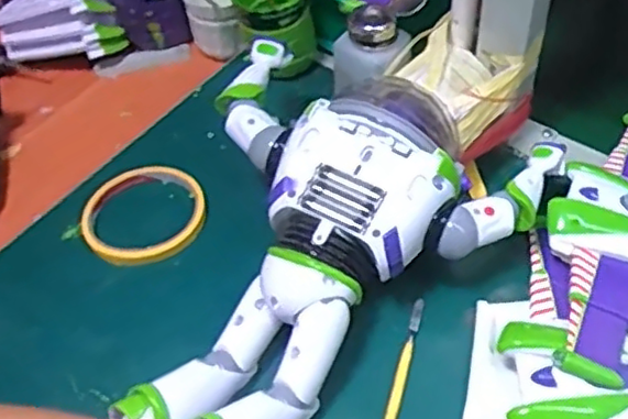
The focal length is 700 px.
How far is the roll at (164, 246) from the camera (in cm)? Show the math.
Edges: (80, 215), (206, 215)
Real size ≈ 9.7 cm
Size in pixels = 206 - 80 = 126 px
Depth = focal length · real size / size in pixels = 700 · 9.7 / 126 = 53.9 cm
